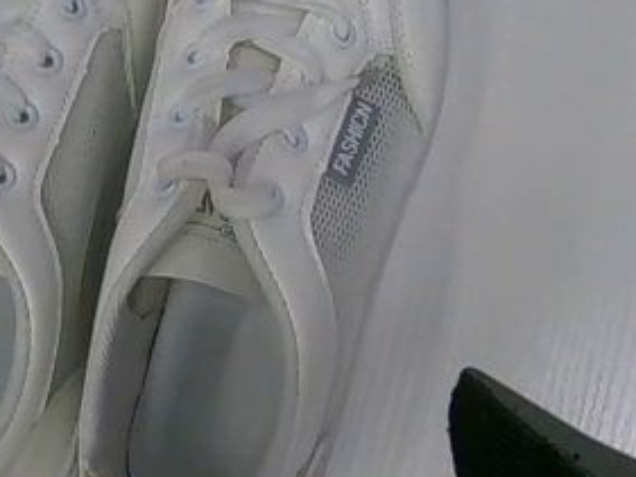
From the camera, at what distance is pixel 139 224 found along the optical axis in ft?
0.734

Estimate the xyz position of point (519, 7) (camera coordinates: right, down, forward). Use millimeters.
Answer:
(66, -76, 304)

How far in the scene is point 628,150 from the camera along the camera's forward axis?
298mm

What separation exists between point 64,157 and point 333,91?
7.5cm

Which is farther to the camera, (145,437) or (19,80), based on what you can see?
(145,437)

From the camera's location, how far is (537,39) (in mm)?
303

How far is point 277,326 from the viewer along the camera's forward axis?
23.8 cm

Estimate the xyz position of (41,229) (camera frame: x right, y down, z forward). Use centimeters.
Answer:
(-7.4, -0.2, 23.1)

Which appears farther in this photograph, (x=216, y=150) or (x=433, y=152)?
(x=433, y=152)

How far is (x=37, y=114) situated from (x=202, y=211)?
0.056 metres

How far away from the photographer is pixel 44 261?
9.08 inches

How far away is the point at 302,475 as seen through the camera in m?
0.236

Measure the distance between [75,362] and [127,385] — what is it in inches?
0.66

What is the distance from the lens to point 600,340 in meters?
0.293

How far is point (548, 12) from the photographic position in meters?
0.303

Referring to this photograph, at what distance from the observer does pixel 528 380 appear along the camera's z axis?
0.960 feet

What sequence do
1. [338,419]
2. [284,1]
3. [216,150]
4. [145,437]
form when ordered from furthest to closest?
[338,419] > [145,437] > [284,1] > [216,150]

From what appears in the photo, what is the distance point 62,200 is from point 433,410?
13.8cm

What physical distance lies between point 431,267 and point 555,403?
0.059m

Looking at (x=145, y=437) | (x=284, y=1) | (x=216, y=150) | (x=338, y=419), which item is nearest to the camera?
(x=216, y=150)

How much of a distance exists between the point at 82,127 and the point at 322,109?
0.067m

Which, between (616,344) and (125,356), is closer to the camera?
(125,356)

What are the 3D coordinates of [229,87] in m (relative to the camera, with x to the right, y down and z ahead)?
(-0.023, -0.039, 0.233)
